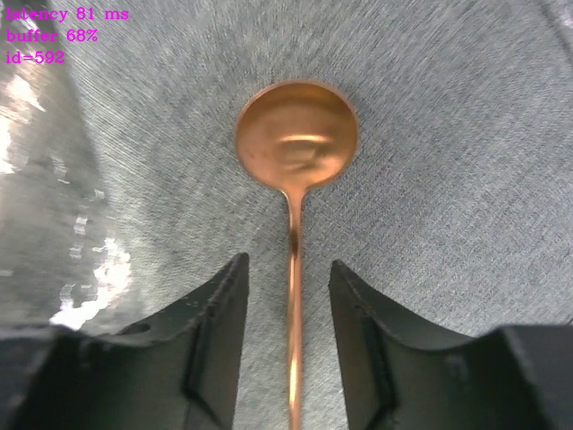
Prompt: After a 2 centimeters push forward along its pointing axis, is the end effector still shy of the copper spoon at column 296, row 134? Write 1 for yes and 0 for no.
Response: 1

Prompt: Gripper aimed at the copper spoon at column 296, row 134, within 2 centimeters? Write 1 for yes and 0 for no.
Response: 0

